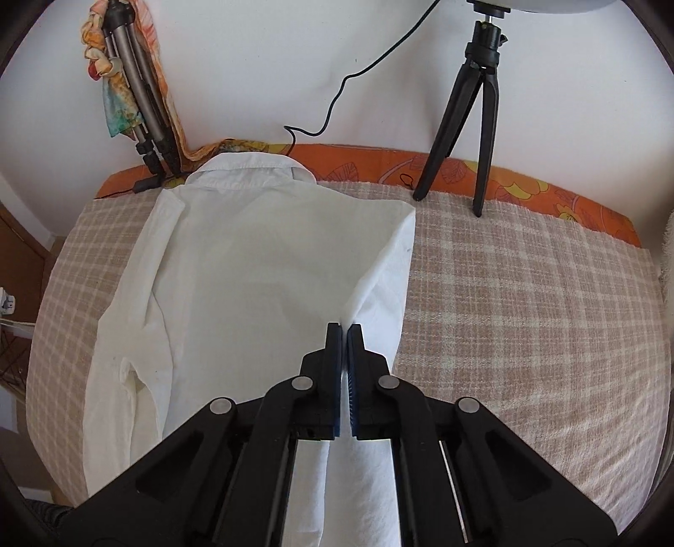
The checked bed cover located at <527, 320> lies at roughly 19.7cm from the camera.
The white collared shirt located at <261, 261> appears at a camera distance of 24.2cm.
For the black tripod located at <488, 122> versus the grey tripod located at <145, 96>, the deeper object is the grey tripod.
